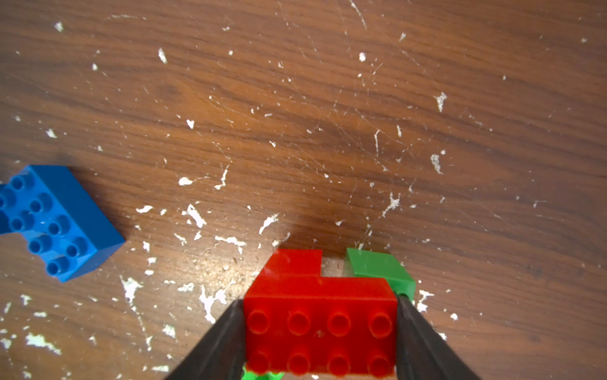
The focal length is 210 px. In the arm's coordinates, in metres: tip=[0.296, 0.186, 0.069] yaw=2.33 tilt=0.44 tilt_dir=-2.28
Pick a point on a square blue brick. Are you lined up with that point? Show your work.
Square blue brick: pixel (60, 209)
Going straight down, the gripper lands at: (314, 313)
Gap right in the picture: about -0.160 m
Gap up in the picture: about 0.039 m
Picture right, in the arm's axes = (cos(yaw), sin(yaw)) = (cos(2.33), sin(2.33)) = (-0.688, 0.725)
Picture up, in the arm's axes = (-sin(yaw), cos(yaw)) = (-0.725, -0.688)
Move = gap right * picture right + gap up * picture up = -0.160 * (-0.688, 0.725) + 0.039 * (-0.725, -0.688) = (0.082, -0.143) m
Target = tip + move = (0.296, 0.186) + (0.082, -0.143) = (0.378, 0.043) m
Distance to move = sqrt(0.082^2 + (-0.143)^2) = 0.165 m
Lined up (within 0.02 m)? 0.165 >= 0.02, so no
